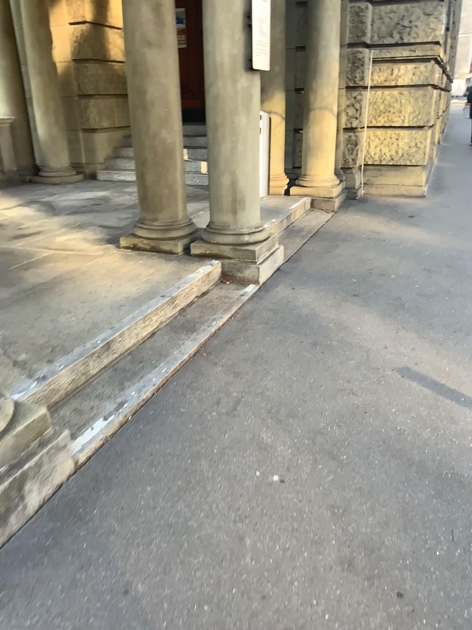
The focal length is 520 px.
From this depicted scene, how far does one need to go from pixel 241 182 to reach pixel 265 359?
168 centimetres

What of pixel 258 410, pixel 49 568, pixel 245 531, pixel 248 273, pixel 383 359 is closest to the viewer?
pixel 49 568

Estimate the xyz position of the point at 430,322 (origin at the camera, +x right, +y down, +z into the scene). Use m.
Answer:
(1.29, 0.09, 3.46)

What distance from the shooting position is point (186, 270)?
394 centimetres

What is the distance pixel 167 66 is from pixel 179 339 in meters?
2.22

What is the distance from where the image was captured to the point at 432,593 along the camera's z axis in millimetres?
1630

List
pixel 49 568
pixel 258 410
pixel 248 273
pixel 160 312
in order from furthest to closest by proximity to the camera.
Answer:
1. pixel 248 273
2. pixel 160 312
3. pixel 258 410
4. pixel 49 568

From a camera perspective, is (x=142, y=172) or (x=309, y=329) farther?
(x=142, y=172)

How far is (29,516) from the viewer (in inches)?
74.5

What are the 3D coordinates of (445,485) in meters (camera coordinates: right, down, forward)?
(0.83, 0.69, 2.06)

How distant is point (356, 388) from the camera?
273 cm

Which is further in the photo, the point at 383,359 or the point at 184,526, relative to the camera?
the point at 383,359

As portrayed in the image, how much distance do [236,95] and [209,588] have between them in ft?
10.7

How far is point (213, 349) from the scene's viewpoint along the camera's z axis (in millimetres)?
3105

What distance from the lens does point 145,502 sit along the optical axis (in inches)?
78.0

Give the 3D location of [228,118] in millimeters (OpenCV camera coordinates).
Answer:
(-47, -1421, 3928)

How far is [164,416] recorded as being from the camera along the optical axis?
8.16 ft

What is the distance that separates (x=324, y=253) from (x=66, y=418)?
3166 millimetres

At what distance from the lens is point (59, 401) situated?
218 centimetres

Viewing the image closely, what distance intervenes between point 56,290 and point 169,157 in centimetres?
150

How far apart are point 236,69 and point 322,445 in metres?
2.79

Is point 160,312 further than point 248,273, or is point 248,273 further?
point 248,273

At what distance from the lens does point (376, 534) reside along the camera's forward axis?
184 cm
